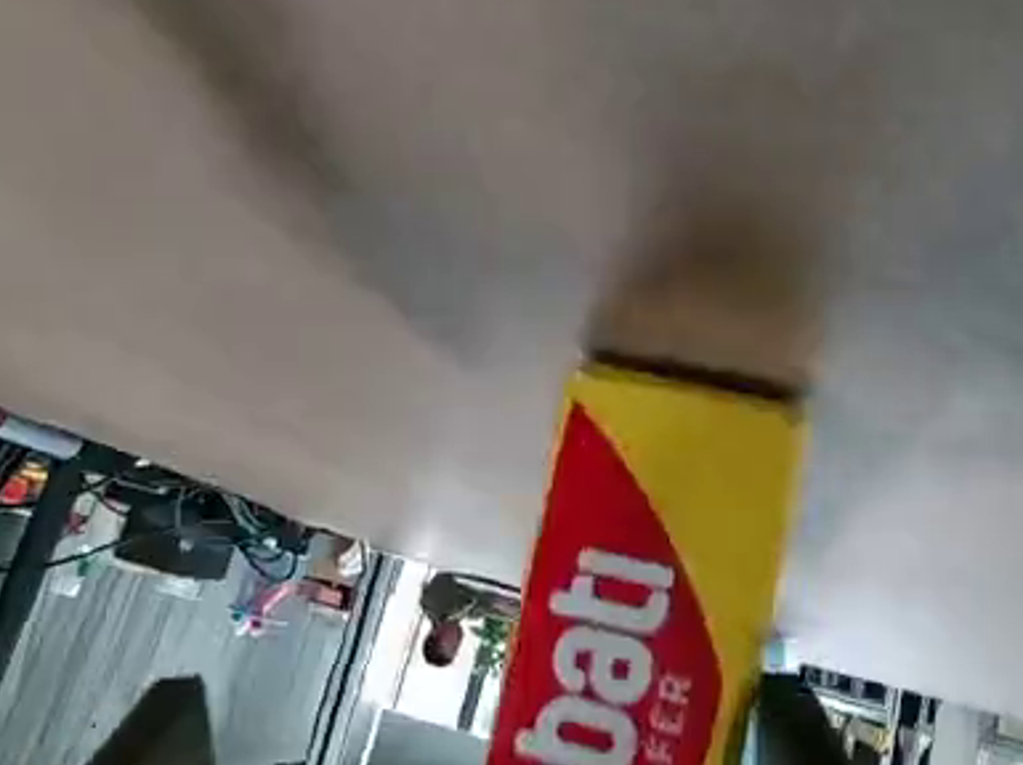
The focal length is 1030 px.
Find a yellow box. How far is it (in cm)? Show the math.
Pixel: (652, 583)
Endpoints: (510, 659), (745, 705)
Apparent span = sqrt((745 - 510)^2 + (705 - 659)^2) = 239 px
Physical span: about 3.1 cm
Distance from the camera = focal length * physical span / apparent span = 1030 * 3.1 / 239 = 13.4 cm
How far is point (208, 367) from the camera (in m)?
0.28
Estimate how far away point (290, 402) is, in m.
0.31
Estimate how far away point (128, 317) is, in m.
0.24
